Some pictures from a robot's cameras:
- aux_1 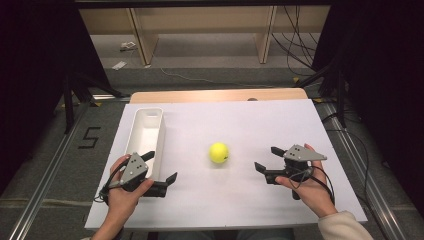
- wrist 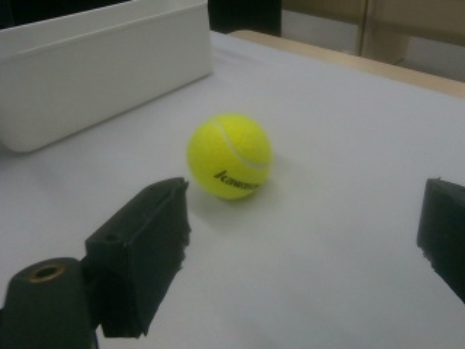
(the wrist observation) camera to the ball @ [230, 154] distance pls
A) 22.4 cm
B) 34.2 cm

A)

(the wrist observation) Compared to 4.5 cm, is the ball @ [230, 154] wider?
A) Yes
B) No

A)

